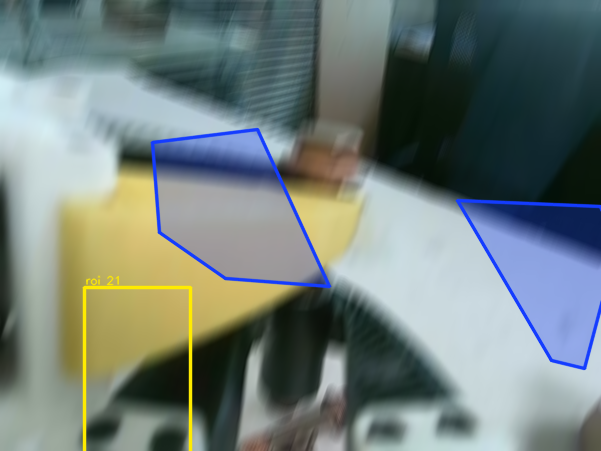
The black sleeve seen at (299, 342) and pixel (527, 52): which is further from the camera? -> Pixel (527, 52)
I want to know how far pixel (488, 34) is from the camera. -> 0.547 meters
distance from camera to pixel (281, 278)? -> 0.077 meters
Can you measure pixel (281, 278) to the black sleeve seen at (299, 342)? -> 0.048 meters
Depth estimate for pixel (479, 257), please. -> 0.355 meters
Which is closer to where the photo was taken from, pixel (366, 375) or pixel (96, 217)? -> Pixel (96, 217)
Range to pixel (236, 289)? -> 0.070 meters
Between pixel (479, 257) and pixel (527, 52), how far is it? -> 0.307 meters
